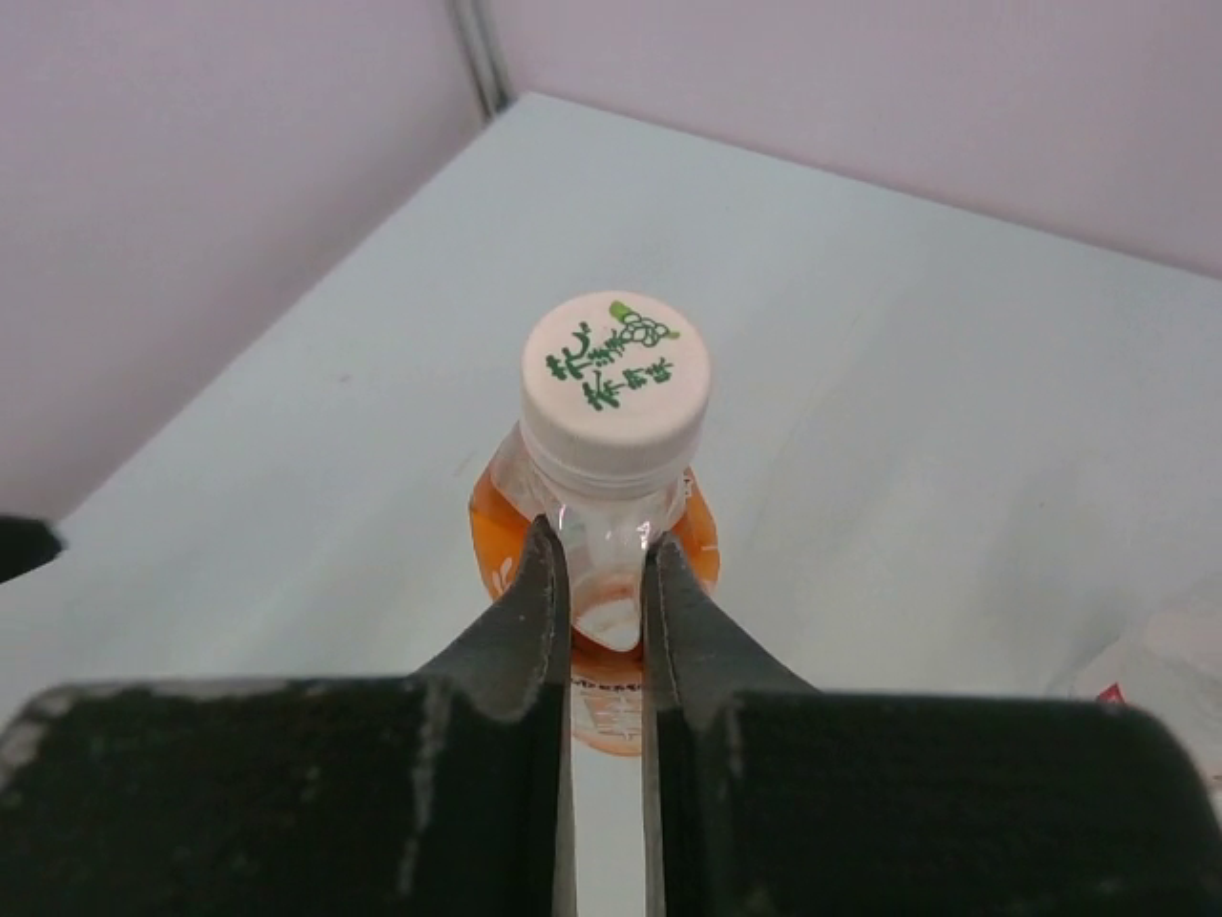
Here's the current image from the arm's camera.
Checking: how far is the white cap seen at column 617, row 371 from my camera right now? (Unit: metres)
0.112
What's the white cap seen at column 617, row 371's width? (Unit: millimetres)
27
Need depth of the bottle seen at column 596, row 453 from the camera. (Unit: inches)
4.3
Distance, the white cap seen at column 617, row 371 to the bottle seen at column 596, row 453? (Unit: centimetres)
1.3
